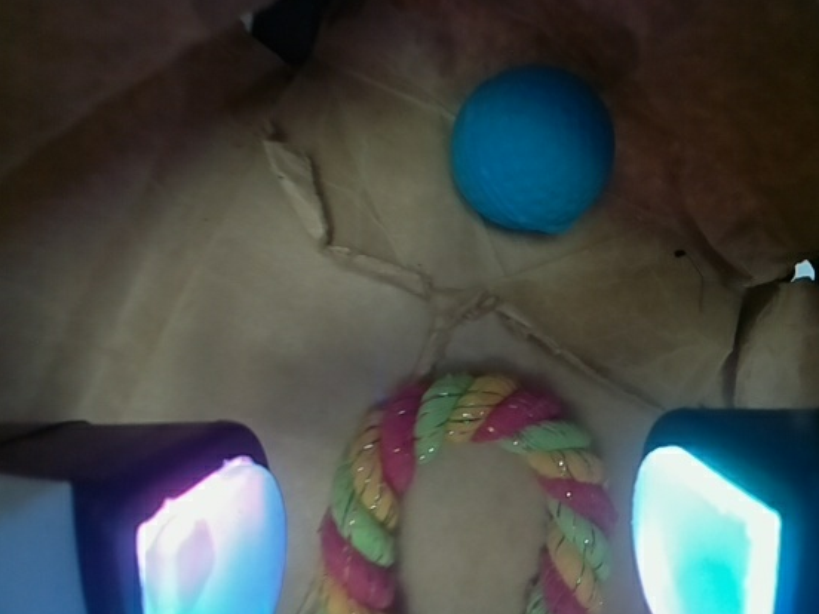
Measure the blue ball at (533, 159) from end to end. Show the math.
Physical span ≈ 3.9 cm
Edges: (533, 65), (533, 230)
Apparent span = 230 - 65 = 165 px
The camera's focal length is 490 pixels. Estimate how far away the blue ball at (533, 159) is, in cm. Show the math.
Depth = focal length × physical span / apparent span = 490 × 3.9 / 165 = 11.6 cm
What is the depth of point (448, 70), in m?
0.134
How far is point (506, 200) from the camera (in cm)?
11.7
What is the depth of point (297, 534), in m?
0.120
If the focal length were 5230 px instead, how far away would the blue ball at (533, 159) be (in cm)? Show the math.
Depth = focal length × physical span / apparent span = 5230 × 3.9 / 165 = 123.6 cm
